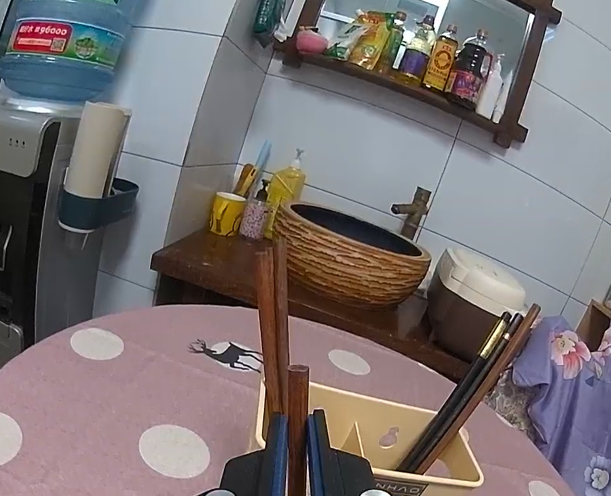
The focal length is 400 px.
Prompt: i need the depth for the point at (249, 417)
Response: About 418 mm from the camera.

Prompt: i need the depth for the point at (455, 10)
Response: About 1039 mm from the camera.

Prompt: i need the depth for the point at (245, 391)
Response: About 462 mm from the camera.

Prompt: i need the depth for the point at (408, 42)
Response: About 1027 mm from the camera.

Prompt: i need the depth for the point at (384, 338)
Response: About 780 mm from the camera.

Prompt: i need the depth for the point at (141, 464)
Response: About 300 mm from the camera.

